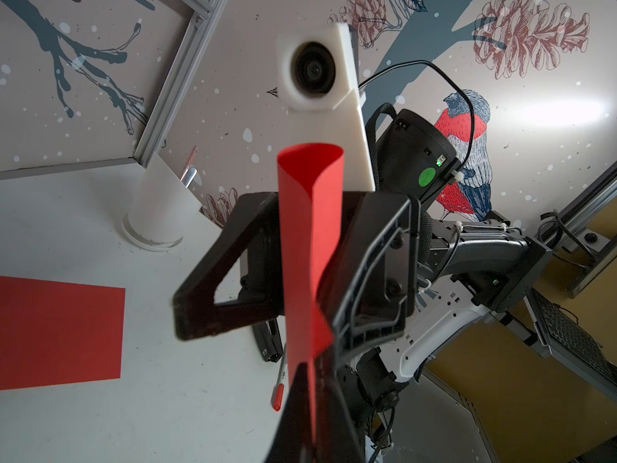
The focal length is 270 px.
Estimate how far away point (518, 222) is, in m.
0.711
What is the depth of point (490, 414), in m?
0.923
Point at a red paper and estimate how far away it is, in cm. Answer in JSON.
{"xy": [45, 336], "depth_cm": 33.6}
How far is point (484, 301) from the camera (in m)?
0.410
